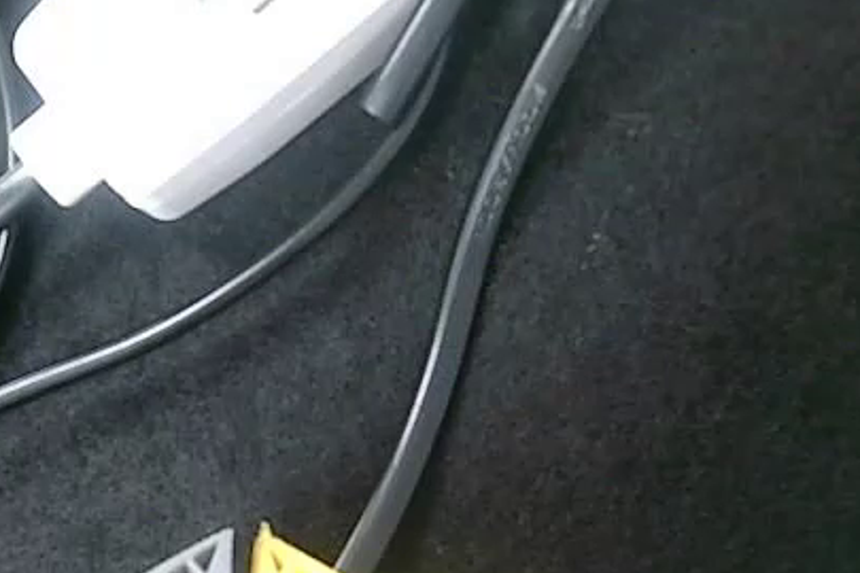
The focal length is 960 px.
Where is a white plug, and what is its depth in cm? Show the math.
Position in the image: (200, 35)
Endpoints: (20, 66), (379, 66)
Apparent size = 379 - 20 = 359 px
Actual size: about 4.4 cm
Depth = focal length * actual size / apparent size = 960 * 4.4 / 359 = 11.8 cm
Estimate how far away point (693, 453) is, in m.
0.124
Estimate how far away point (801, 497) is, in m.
0.121
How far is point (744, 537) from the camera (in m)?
0.122
